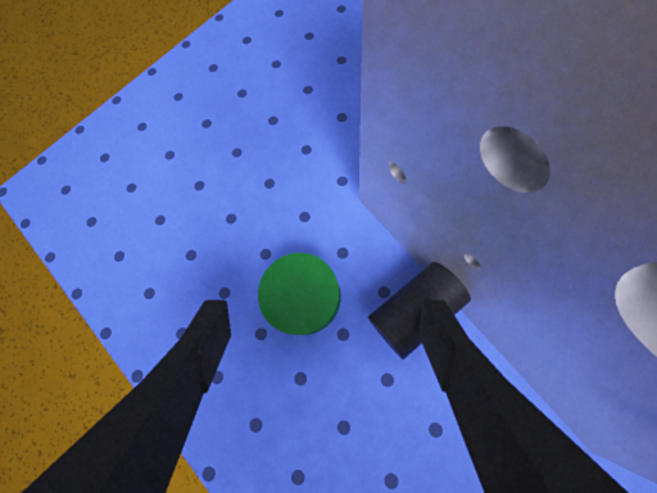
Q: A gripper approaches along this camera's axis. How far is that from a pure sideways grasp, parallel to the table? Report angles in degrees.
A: 74
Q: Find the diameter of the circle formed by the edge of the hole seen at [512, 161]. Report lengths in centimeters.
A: 2
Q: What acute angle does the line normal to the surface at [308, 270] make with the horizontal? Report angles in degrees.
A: 90
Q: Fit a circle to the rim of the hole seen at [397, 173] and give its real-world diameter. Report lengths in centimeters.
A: 1
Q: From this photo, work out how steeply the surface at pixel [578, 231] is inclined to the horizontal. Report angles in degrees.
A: 90
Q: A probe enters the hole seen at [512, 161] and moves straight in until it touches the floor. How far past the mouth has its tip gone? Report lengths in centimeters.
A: 1
